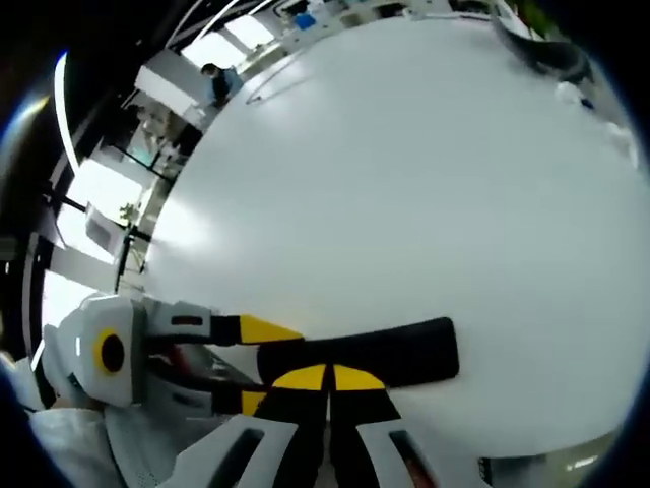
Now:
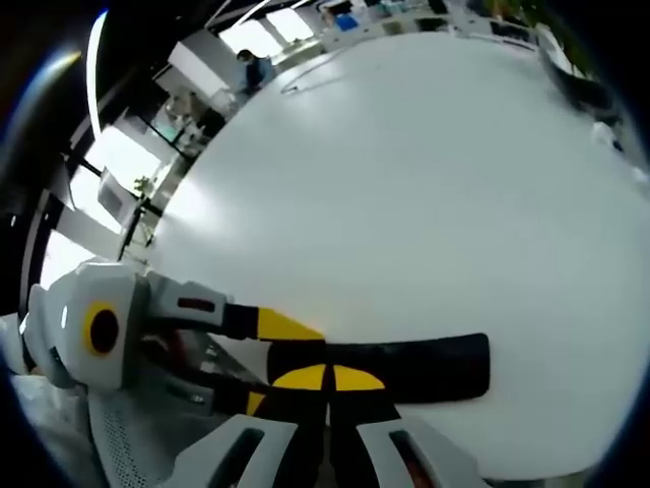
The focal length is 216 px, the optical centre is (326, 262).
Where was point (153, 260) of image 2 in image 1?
[149, 285]
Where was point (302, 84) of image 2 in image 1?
[267, 91]
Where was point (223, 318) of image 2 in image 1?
[211, 329]
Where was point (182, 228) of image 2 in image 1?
[171, 250]
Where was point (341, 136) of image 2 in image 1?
[304, 141]
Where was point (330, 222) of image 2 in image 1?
[299, 227]
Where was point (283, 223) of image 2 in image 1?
[259, 234]
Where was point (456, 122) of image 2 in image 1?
[412, 109]
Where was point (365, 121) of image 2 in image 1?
[325, 122]
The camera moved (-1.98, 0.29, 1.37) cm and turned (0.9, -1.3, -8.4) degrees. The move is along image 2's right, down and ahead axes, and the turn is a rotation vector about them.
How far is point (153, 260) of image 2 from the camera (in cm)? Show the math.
Same point in image 1: (149, 285)
Lens distortion: too large to triangulate
Depth ≈ 48.9 cm
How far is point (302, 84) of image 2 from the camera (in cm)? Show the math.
Same point in image 1: (267, 91)
Lens distortion: too large to triangulate
Depth ≈ 48.2 cm
